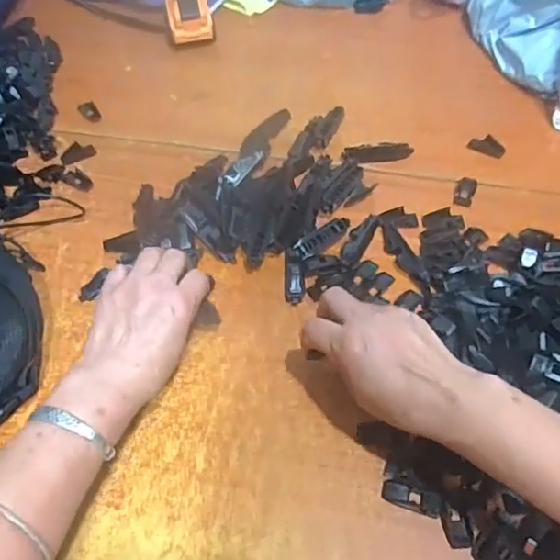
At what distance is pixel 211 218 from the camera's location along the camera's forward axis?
1.759ft

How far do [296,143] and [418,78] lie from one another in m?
0.22

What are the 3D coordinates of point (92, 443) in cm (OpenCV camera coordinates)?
(-12.1, 10.6, 33.3)

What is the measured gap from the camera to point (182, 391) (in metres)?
0.45

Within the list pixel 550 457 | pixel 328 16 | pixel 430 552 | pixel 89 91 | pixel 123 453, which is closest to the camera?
pixel 550 457

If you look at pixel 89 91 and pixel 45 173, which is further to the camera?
pixel 89 91

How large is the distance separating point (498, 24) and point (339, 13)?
24.1cm

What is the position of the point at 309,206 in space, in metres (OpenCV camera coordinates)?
(0.031, -0.077, 0.545)

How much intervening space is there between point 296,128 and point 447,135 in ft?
0.61

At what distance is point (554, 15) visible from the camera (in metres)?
0.65

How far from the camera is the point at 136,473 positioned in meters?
0.41

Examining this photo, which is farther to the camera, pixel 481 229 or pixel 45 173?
pixel 45 173

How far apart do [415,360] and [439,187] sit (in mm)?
301

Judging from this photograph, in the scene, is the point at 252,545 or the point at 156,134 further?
the point at 156,134

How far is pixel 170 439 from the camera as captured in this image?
428 millimetres

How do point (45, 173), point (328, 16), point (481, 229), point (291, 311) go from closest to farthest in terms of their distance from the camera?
1. point (291, 311)
2. point (481, 229)
3. point (45, 173)
4. point (328, 16)

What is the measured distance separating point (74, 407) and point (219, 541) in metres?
0.15

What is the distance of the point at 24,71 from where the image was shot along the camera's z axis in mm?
701

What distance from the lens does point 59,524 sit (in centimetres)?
30.3

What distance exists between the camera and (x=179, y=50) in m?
0.78

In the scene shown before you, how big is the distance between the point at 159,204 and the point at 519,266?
14.80 inches

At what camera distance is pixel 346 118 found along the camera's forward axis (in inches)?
26.13

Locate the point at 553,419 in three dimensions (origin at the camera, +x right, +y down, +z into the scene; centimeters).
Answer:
(16.6, 8.4, 32.3)
